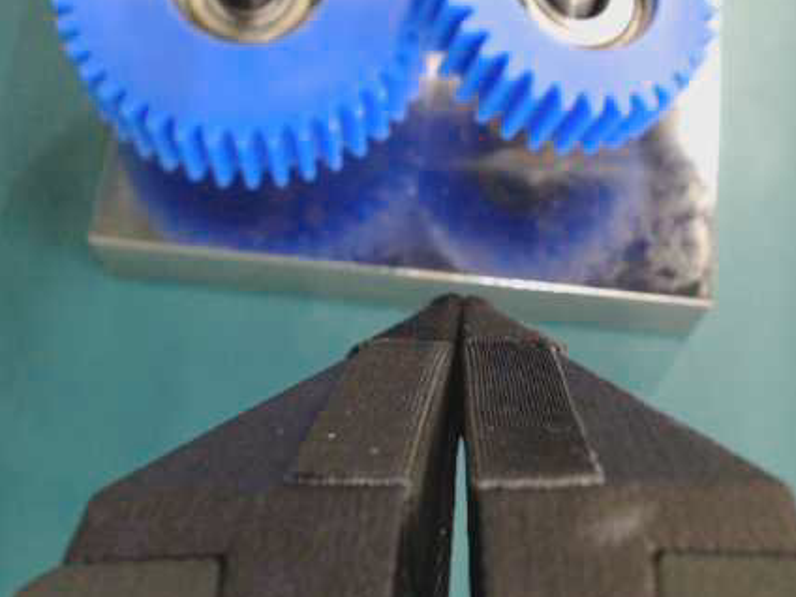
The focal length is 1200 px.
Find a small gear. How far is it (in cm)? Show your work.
Location: (235, 27)
Endpoints: (57, 14), (410, 14)
Span in the image = 410 − 57 = 353 px
Real span ≈ 7.5 cm
Depth = focal length × real span ÷ span in the image = 1200 × 7.5 ÷ 353 = 25.5 cm
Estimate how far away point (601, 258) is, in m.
0.286
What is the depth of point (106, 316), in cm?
29.4
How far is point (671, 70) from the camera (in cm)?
24.5
